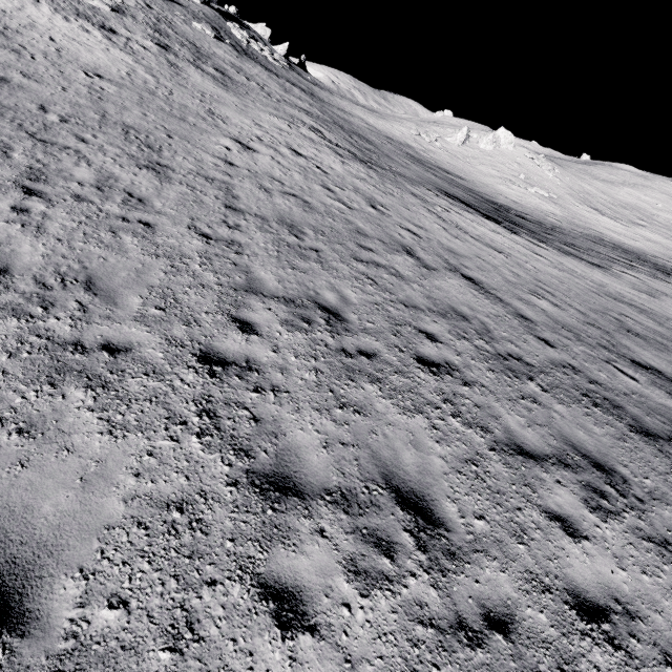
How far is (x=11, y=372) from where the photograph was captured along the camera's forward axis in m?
4.11

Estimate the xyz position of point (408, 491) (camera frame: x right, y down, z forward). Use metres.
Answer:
(0.97, 2.08, 4.48)

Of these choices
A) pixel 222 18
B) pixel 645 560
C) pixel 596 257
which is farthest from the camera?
pixel 222 18

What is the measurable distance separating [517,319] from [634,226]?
51.3 metres

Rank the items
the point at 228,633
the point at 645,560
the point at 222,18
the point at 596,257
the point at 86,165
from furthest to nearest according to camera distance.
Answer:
the point at 222,18, the point at 596,257, the point at 86,165, the point at 645,560, the point at 228,633

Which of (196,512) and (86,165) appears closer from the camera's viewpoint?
(196,512)

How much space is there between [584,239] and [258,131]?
28.8m

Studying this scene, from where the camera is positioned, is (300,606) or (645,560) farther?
(645,560)

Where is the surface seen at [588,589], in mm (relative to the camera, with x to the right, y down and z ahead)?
(3135, 3148, 4172)

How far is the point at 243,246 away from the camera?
823 centimetres

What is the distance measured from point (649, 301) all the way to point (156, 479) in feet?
77.0

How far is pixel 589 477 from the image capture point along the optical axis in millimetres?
5730

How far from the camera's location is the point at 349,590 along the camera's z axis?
341cm

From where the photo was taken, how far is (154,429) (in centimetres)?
411

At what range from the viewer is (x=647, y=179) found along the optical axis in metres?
70.1

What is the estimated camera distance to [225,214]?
927 centimetres

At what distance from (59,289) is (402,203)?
14734 millimetres

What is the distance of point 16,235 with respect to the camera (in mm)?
6008

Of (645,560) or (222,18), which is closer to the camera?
(645,560)

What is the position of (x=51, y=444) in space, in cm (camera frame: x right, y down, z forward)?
(-308, 118, 364)

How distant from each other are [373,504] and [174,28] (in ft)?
127

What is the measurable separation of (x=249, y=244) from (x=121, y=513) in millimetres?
6512

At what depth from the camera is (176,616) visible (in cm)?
289
